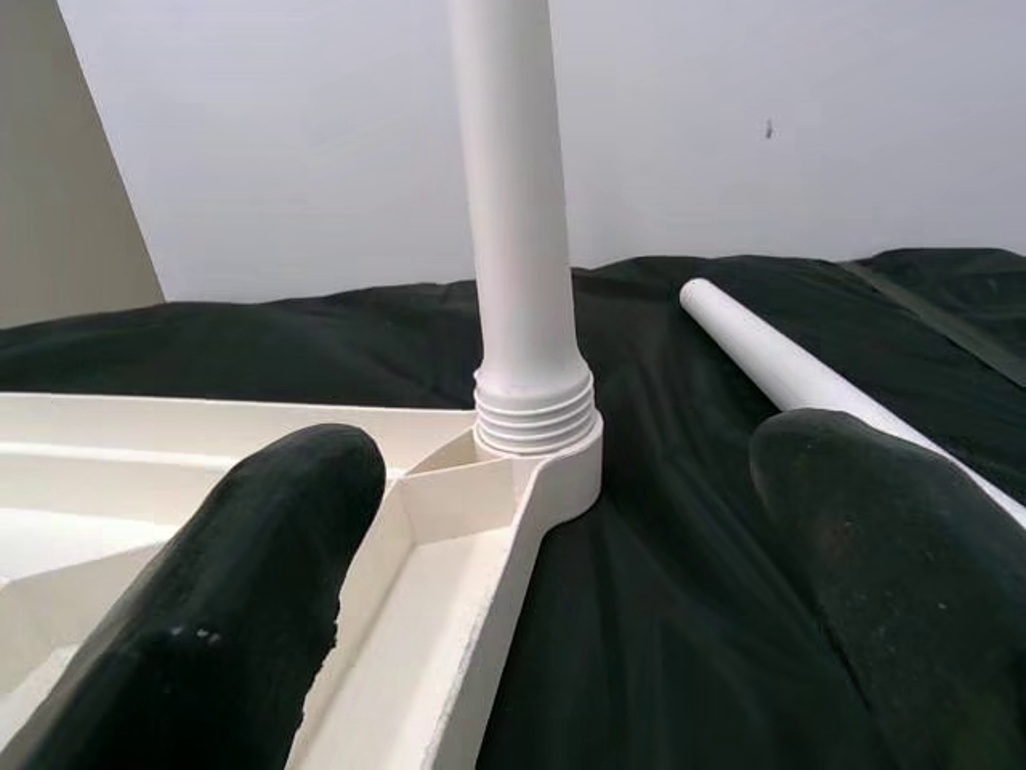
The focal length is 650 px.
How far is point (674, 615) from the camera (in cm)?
22.8
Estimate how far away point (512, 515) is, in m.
0.264
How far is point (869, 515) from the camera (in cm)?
7.4
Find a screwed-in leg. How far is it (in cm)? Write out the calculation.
Pixel: (513, 209)
Edges: (472, 228), (567, 222)
Apparent size = √((567 - 472)² + (228 - 222)²) = 95 px
True size ≈ 3.4 cm
Depth = focal length · true size / apparent size = 650 · 3.4 / 95 = 23.3 cm
